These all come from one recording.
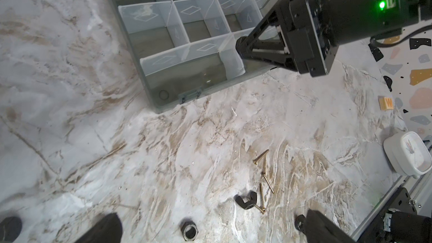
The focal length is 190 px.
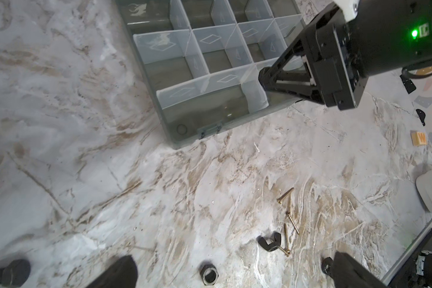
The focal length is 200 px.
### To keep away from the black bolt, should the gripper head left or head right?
Right.

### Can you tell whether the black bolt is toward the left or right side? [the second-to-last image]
Left.

